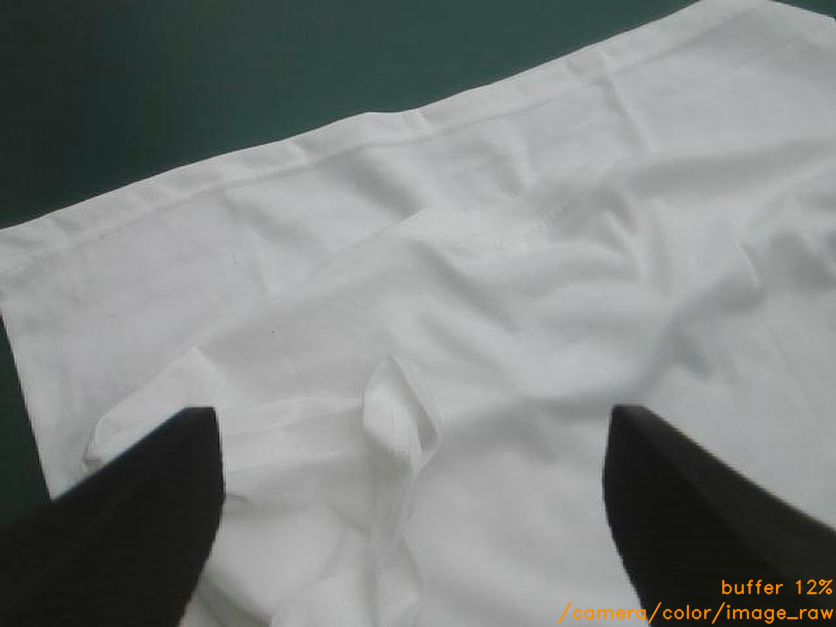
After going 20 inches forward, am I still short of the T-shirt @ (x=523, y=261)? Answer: No.
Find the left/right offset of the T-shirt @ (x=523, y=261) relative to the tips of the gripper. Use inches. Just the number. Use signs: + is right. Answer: +2.5
